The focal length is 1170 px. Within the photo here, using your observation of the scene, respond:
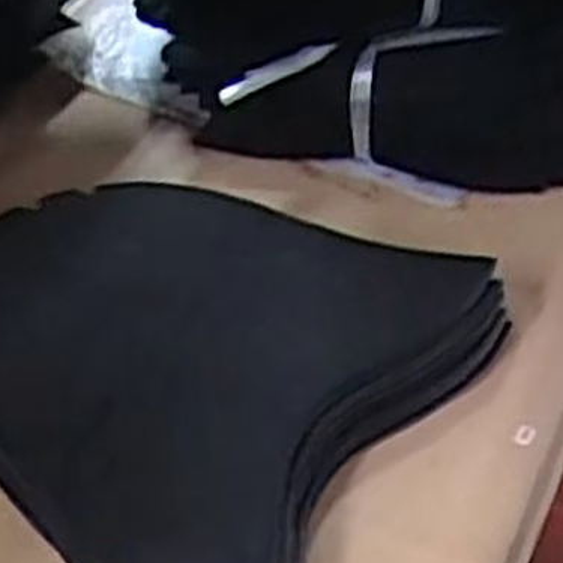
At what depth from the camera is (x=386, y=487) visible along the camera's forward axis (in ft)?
1.72

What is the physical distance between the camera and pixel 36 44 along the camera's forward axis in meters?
0.70

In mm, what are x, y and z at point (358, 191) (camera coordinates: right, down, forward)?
(42, -49, 657)

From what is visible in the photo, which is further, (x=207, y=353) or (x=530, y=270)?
(x=530, y=270)

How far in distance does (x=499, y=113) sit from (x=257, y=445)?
24.1 cm

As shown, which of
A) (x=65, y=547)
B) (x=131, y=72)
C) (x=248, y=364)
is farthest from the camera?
(x=131, y=72)

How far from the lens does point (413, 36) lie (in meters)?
0.62

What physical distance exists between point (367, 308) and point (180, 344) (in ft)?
0.30

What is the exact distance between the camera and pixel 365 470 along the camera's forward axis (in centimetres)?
52.7

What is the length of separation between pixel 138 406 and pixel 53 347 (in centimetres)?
4.8

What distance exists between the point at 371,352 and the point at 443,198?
0.15m

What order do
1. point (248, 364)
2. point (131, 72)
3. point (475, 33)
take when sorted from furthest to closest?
point (131, 72) > point (475, 33) > point (248, 364)

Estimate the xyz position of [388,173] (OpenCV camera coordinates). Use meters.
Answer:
(0.058, -0.059, 0.656)

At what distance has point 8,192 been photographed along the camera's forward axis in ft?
2.15

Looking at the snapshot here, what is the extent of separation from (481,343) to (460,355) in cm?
1.5

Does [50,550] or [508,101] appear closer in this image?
[50,550]

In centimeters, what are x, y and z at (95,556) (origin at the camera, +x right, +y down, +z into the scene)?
(-7.5, 11.1, 46.4)

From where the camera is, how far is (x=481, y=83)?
62.3 centimetres

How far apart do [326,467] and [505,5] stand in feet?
0.83

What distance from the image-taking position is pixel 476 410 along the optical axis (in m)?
0.56

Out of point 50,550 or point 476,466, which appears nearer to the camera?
point 50,550

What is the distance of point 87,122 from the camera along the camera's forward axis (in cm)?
70.4

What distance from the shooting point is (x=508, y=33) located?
2.004 feet
